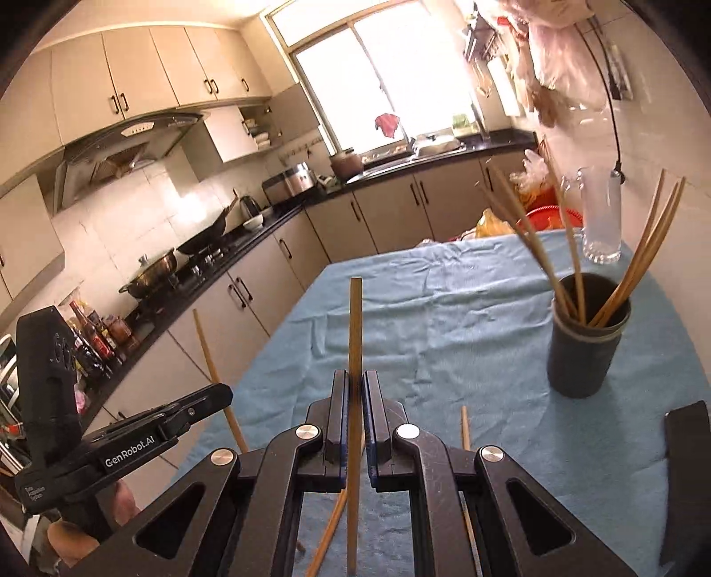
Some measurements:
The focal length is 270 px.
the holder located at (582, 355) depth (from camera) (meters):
0.165
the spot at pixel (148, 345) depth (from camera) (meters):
0.764
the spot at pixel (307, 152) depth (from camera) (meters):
1.910
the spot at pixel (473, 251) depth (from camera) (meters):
0.491
